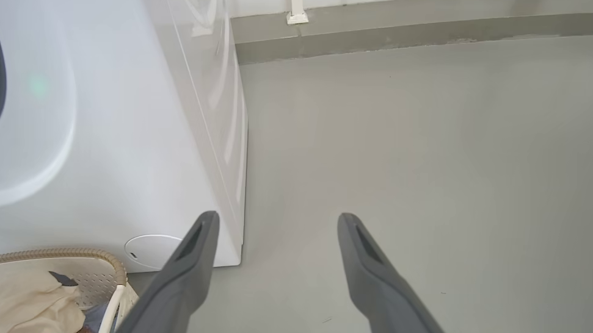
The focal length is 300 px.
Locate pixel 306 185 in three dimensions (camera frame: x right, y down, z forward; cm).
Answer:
(1.8, 3.7, 58.9)

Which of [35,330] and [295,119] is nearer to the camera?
[35,330]

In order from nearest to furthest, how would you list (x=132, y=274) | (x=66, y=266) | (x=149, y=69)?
(x=149, y=69)
(x=66, y=266)
(x=132, y=274)

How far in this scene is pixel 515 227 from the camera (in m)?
0.499

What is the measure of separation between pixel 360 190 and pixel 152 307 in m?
0.534

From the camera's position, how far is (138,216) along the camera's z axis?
13.64 inches

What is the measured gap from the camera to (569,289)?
425mm

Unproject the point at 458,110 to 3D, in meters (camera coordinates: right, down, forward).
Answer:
(0.374, -0.131, 0.729)

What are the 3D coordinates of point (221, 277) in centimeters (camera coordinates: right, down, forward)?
(-11.7, 17.6, 45.9)

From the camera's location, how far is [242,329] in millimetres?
404

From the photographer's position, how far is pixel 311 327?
404 millimetres

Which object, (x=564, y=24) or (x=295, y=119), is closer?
(x=295, y=119)

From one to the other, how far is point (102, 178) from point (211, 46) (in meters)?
0.202

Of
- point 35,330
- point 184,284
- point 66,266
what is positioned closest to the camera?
point 184,284

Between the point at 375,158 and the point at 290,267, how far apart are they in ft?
0.969

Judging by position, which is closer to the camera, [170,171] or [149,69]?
[149,69]

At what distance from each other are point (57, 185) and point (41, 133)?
0.060 meters

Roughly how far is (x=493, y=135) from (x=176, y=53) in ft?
2.166

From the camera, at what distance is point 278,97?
2.631 feet

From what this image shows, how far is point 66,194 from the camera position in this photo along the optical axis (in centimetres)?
30.8

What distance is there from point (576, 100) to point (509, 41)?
319 mm

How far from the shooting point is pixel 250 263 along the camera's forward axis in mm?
474

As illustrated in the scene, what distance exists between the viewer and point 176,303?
6.3 cm
